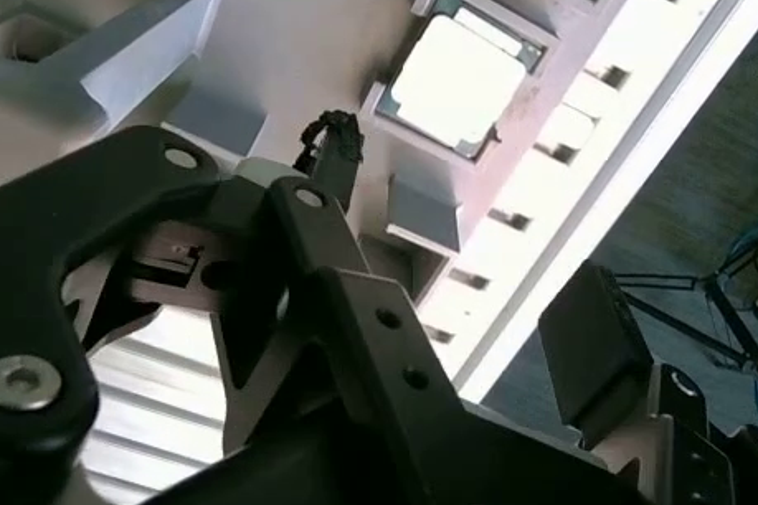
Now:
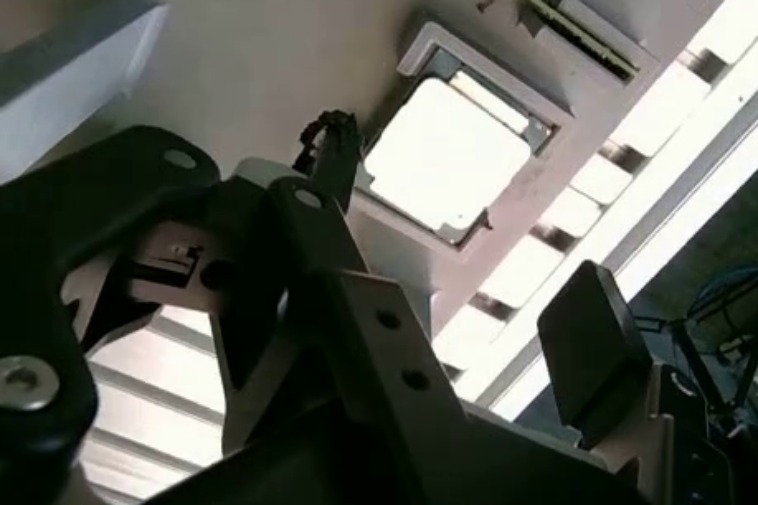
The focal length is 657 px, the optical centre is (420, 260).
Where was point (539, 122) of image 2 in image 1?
[530, 46]
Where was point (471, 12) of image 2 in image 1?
out of view
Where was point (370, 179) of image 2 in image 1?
[396, 105]
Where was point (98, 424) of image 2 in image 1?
[183, 353]
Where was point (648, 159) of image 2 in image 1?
[628, 74]
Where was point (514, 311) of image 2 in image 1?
[529, 220]
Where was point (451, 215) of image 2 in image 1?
[466, 132]
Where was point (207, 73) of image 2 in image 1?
[259, 31]
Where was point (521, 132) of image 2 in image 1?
[516, 55]
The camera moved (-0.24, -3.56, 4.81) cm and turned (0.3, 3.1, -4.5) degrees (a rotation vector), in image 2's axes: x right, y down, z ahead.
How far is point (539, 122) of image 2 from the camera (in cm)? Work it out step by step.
Match in image 1: (530, 46)
Lens distortion: small
Corrected for the turn = (530, 46) rotated by (-0.3, -3.1, 4.5) degrees = (510, 59)
Disparity in y = 59 - 122 = -63 px
Pixels from centre = 59 - 260 = -201 px
Depth = (focal length * move down - pixels from centre * move ahead) / disparity = (657 * (-3.56) - (-201) * 4.81) / (-63) = (-2338.92 - (-966.81)) / (-63) = -1372.11 / (-63) = 21.8 cm
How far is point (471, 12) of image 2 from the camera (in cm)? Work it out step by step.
Match in image 1: out of view, so can't triangulate
Depth: about 20.1 cm
